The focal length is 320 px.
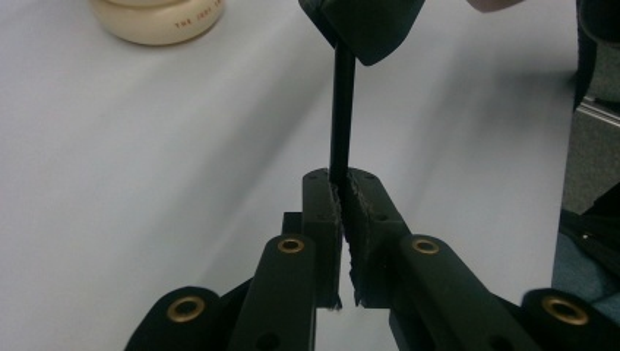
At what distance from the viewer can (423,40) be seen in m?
0.264

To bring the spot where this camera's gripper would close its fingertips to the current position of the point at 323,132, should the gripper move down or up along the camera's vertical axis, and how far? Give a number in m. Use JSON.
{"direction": "up", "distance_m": 0.035}

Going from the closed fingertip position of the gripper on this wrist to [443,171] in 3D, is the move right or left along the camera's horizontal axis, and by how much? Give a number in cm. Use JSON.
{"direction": "right", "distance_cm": 7.7}

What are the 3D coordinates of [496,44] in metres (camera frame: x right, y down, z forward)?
(0.159, -0.110, 0.266)

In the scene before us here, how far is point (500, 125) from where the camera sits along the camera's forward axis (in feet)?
0.741

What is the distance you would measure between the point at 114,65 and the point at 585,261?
1.379ft

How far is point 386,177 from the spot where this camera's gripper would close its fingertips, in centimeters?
9.7

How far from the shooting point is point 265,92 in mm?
229

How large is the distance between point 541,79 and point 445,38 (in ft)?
0.268

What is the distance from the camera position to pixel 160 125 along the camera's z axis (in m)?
0.212

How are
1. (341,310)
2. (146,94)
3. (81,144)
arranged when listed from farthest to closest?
1. (146,94)
2. (81,144)
3. (341,310)

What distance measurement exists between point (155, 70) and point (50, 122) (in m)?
0.076

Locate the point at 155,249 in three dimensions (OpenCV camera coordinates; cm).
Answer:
(-8.4, 4.1, 17.4)

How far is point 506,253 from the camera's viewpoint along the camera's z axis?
0.597ft

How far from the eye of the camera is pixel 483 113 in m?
0.230

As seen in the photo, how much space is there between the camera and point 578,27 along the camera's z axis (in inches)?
10.95

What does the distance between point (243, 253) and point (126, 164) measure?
0.096 meters

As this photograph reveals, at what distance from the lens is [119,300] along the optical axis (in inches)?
6.33

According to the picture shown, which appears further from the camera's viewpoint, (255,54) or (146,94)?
(255,54)

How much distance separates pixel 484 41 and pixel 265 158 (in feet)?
0.704

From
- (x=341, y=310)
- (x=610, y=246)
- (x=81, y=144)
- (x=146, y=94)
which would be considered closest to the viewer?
(x=341, y=310)

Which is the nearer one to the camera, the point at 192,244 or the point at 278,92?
the point at 192,244

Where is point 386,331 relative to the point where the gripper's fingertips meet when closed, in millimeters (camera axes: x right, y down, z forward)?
(29, 73, 47)

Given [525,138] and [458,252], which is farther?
[525,138]

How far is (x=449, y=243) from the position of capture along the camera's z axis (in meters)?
0.183

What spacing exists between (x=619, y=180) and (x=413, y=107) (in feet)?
3.585

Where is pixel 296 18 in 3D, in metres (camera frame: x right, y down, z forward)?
(-0.011, -0.133, 0.268)
